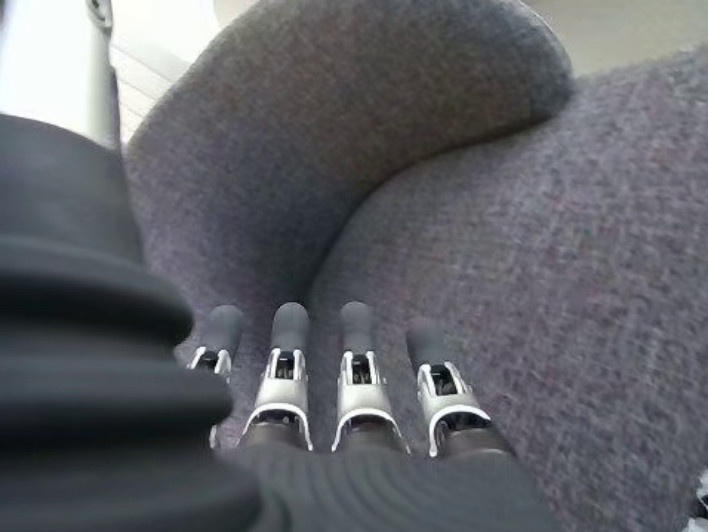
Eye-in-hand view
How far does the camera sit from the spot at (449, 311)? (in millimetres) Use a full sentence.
The distance between the lens and the spot at (449, 311) is 519 mm.

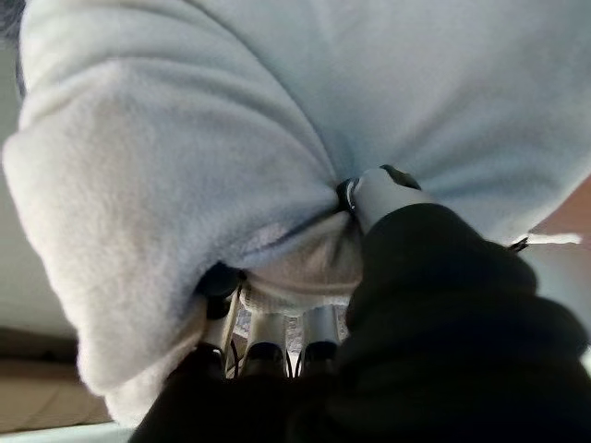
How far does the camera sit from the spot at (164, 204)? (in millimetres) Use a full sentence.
The distance between the lens and the spot at (164, 204) is 77 mm.

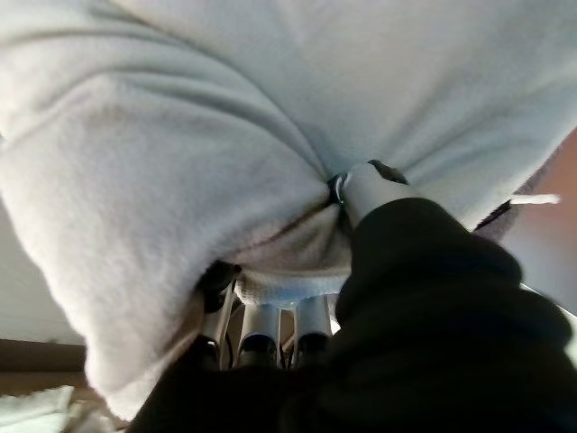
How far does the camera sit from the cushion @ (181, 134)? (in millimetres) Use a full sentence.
The distance between the lens and the cushion @ (181, 134) is 84 mm.

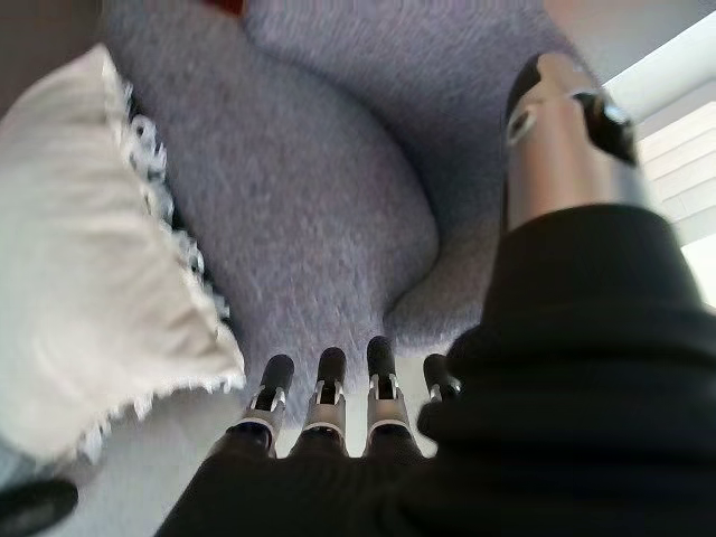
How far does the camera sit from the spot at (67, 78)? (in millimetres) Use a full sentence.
The distance between the lens and the spot at (67, 78) is 372 mm.

